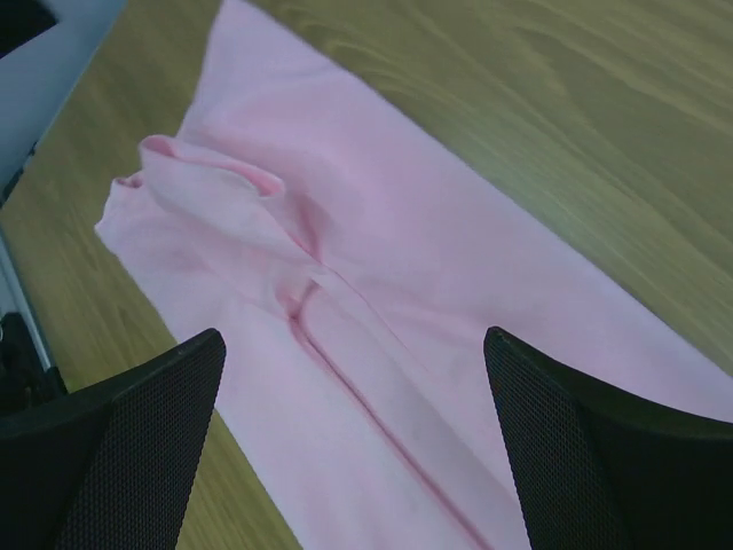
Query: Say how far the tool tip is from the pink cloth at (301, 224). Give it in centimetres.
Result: about 16.7 cm
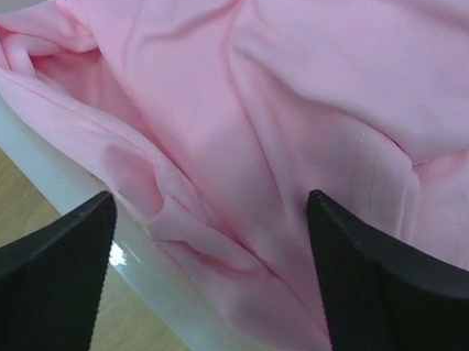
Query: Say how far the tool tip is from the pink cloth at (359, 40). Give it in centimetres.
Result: about 7.4 cm
